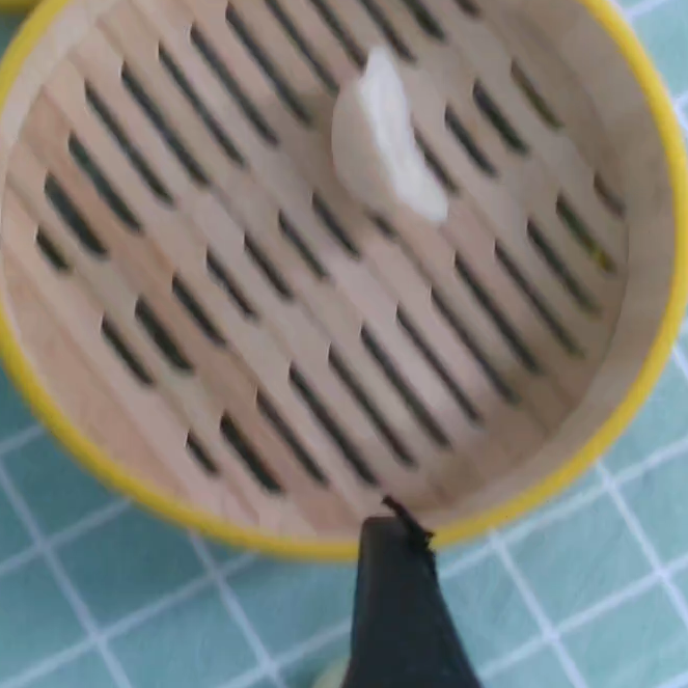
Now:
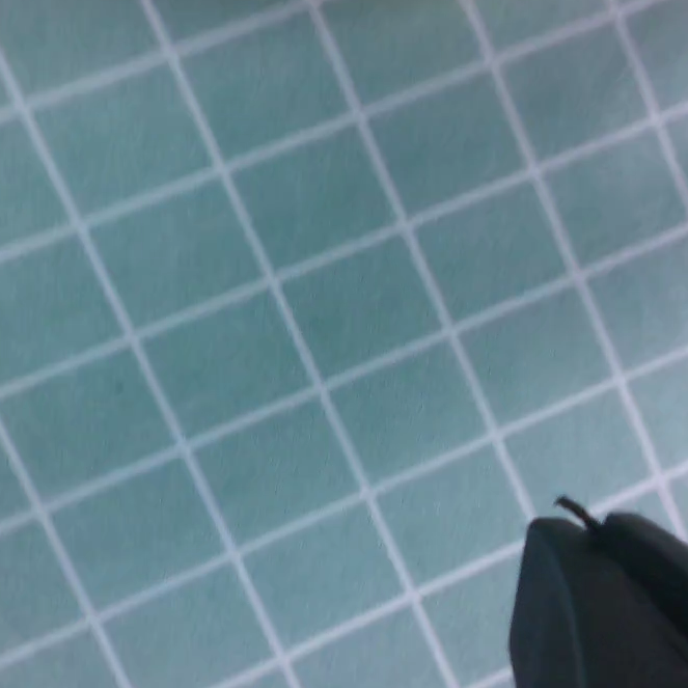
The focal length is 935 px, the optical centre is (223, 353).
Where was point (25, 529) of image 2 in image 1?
out of view
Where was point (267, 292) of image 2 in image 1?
out of view
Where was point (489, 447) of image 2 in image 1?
out of view
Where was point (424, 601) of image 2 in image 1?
out of view
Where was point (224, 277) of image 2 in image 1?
out of view
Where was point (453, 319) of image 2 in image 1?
out of view
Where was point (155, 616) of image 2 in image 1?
out of view
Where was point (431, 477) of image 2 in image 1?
out of view
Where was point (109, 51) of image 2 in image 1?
out of view
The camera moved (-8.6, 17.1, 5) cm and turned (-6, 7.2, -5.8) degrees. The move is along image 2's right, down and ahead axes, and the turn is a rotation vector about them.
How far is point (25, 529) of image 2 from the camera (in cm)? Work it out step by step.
Same point in image 1: out of view, so can't triangulate
Depth ≈ 27.4 cm
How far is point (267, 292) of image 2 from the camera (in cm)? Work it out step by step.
Same point in image 1: out of view, so can't triangulate
Depth ≈ 28.5 cm
